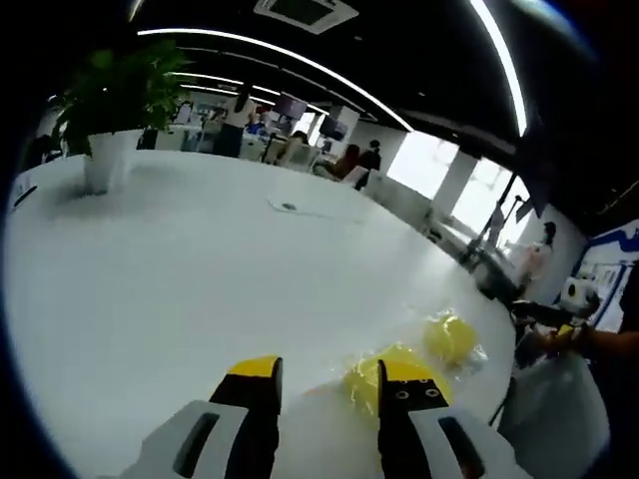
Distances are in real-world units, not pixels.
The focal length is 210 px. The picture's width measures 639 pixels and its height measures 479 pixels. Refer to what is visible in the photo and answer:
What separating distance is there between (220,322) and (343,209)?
23.54 inches

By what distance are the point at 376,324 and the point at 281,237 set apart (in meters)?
0.212

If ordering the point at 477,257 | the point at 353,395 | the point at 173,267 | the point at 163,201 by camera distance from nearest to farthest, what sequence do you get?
the point at 353,395 → the point at 173,267 → the point at 163,201 → the point at 477,257

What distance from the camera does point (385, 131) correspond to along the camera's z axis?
17.044 ft

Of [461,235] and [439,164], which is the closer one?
[461,235]

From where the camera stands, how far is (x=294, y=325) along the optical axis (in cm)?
20.7

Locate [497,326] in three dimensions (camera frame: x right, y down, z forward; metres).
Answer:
(0.449, 0.178, 0.415)

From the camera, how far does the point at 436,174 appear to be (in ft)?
14.266

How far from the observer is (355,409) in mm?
148

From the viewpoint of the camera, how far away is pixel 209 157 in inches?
26.58

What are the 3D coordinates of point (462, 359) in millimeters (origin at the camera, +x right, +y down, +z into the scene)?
(176, 132, 218)

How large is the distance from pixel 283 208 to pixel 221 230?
0.671 ft

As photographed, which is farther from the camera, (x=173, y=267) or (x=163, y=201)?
(x=163, y=201)

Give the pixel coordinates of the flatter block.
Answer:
(366,378)

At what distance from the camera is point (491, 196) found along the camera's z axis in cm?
344.0

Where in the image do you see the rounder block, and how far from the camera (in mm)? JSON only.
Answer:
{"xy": [446, 336], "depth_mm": 228}

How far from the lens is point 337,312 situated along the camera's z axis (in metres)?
0.251

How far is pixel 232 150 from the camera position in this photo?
2.126 m

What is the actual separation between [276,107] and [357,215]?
9.486 ft
